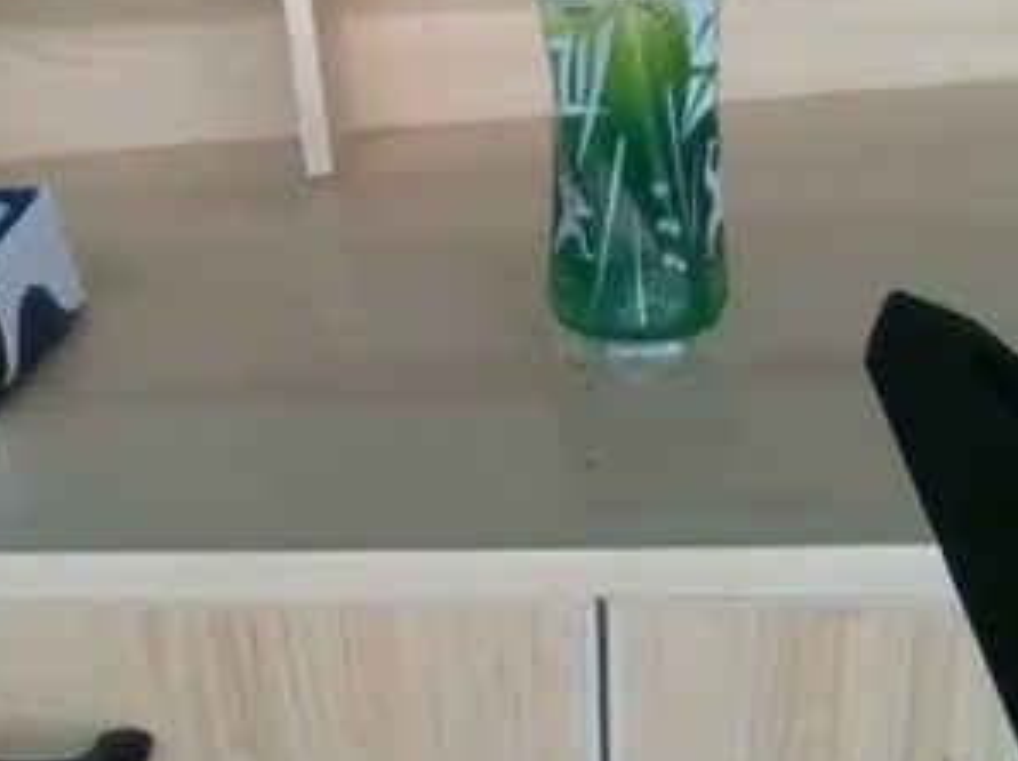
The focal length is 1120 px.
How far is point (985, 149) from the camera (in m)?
0.63
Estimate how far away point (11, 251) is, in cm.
49.2
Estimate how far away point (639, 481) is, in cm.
38.0
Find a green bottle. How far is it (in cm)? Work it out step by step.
Position in the image: (632, 87)
Edge pixels: (550, 63), (718, 63)
Size in the image = 718 − 550 = 168 px
Actual size ≈ 5.8 cm
Distance from the camera = focal length × actual size / size in the image = 1120 × 5.8 / 168 = 38.7 cm
